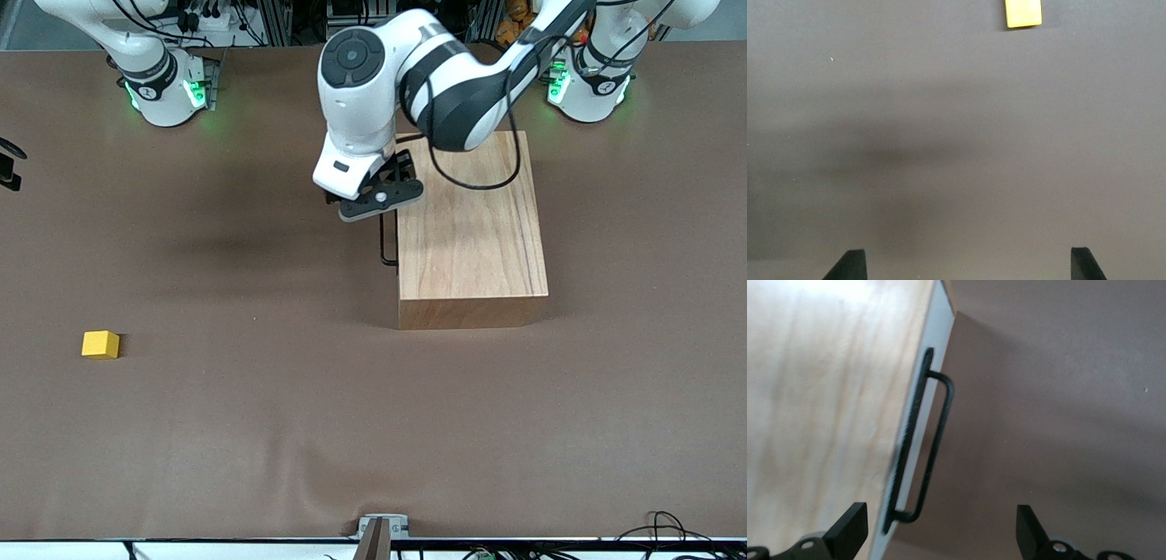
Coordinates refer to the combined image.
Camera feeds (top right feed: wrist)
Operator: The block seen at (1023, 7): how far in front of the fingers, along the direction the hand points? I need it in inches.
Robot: 14.7 inches.
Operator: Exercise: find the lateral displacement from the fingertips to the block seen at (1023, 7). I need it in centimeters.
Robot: Right: 6.1 centimeters.
